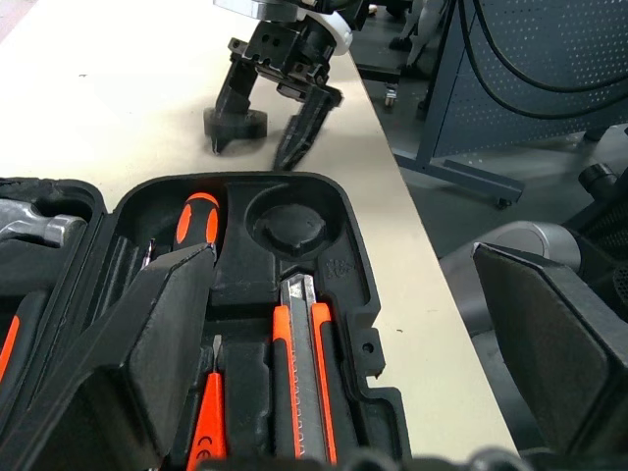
The estimated depth of the utility knife @ column 301, row 372 from the camera is 170 millimetres.
Comparing how far the grey tape roll @ column 246, row 123 and the surface at column 529, row 368 are from the camera, the farther is the grey tape roll @ column 246, row 123.
The z-distance from the camera to the surface at column 265, row 314 is 204 millimetres.
Taking depth into account, the surface at column 240, row 359 and the utility knife @ column 301, row 372 are 28 millimetres apart.
